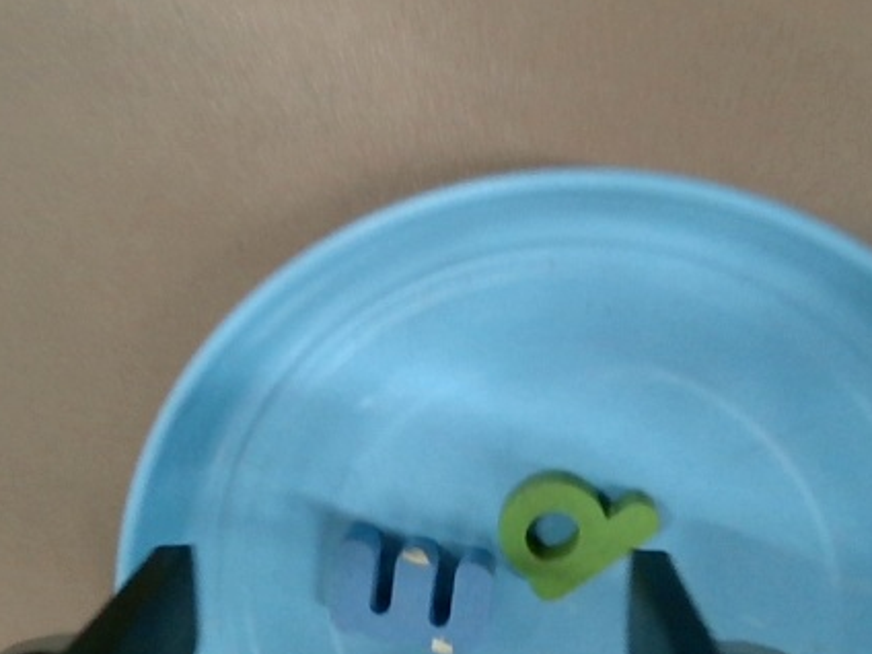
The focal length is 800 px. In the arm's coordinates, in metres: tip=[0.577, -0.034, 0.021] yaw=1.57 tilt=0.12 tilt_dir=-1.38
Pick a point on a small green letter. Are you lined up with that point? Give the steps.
Small green letter: pixel (607, 535)
Going straight down, the gripper lands at: (424, 564)
Error right in the image ≈ 0.041 m
Error up in the image ≈ 0.009 m
Image right, in the arm's axes = (cos(yaw), sin(yaw)) = (cos(1.57), sin(1.57)) = (0.001, 1.000)
Image up, in the arm's axes = (-sin(yaw), cos(yaw)) = (-1.000, 0.001)
Move = error right × image right + error up × image up = 0.041 × (0.001, 1.000) + 0.009 × (-1.000, 0.001) = (-0.009, 0.041) m
Goal = tip + move = (0.577, -0.034) + (-0.009, 0.041) = (0.568, 0.007) m
Distance to move = √((-0.009)² + 0.041²) = 0.042 m
Lined up (within 0.02 m)? 0.042 ≥ 0.02, so no
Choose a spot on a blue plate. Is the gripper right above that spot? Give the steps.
Blue plate: pixel (685, 342)
Going straight down, the gripper lands at: (424, 564)
Error right in the image ≈ 0.058 m
Error up in the image ≈ 0.051 m
Image right, in the arm's axes = (cos(yaw), sin(yaw)) = (cos(1.57), sin(1.57)) = (0.001, 1.000)
Image up, in the arm's axes = (-sin(yaw), cos(yaw)) = (-1.000, 0.001)
Move = error right × image right + error up × image up = 0.058 × (0.001, 1.000) + 0.051 × (-1.000, 0.001) = (-0.051, 0.058) m
Goal = tip + move = (0.577, -0.034) + (-0.051, 0.058) = (0.526, 0.024) m
Distance to move = √((-0.051)² + 0.058²) = 0.077 m
Lined up (within 0.02 m)? 0.077 ≥ 0.02, so no
